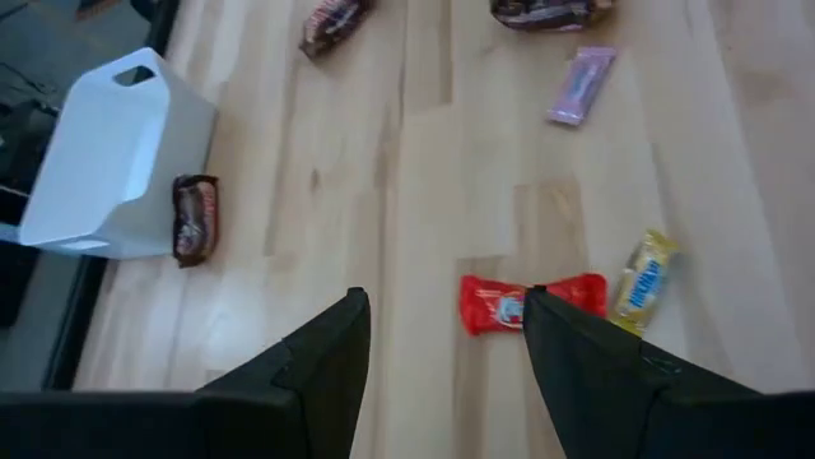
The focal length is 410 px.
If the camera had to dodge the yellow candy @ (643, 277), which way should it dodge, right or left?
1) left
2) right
1) left
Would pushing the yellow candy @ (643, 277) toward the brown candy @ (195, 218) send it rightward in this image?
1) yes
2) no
2) no
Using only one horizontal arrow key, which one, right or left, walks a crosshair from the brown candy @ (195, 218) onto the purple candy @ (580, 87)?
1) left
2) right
2) right
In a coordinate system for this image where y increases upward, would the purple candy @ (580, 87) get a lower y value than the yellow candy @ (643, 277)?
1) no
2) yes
1) no
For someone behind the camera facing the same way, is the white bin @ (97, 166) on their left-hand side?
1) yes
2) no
1) yes
